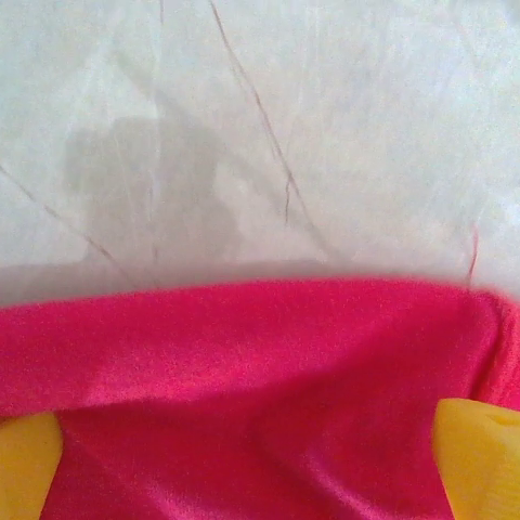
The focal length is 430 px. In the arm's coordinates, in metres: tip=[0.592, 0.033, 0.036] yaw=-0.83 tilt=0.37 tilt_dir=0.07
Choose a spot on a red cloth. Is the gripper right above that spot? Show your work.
Red cloth: pixel (264, 400)
Where the gripper would land: (237, 408)
Gap right in the image ≈ 0.007 m
Gap up in the image ≈ 0.000 m
Image right, in the arm's axes = (cos(yaw), sin(yaw)) = (cos(-0.83), sin(-0.83)) = (0.675, -0.738)
Image up, in the arm's axes = (-sin(yaw), cos(yaw)) = (0.738, 0.675)
Move = gap right × image right + gap up × image up = 0.007 × (0.675, -0.738) + 0.000 × (0.738, 0.675) = (0.005, -0.005) m
Target = tip + move = (0.592, 0.033) + (0.005, -0.005) = (0.597, 0.028) m
Length of the move = √(0.005² + (-0.005)²) = 0.007 m
Lined up (within 0.02 m)? 0.007 < 0.02, so yes
